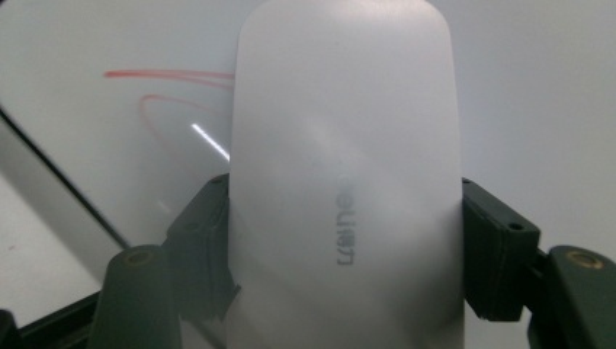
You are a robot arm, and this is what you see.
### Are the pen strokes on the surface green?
No, they are red.

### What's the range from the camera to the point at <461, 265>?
7.9 centimetres from the camera.

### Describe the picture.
A dark gripper holds a white, rounded rectangular object, likely an eraser, over a pale glossy surface with some marks on it.

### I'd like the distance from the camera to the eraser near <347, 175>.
The depth is 7.9 centimetres.

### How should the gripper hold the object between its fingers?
Grip it firmly by its two long sides and keep it level.

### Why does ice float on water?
Ice is less dense than liquid water.

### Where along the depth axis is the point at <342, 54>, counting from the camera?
I'd estimate 8.2 centimetres.

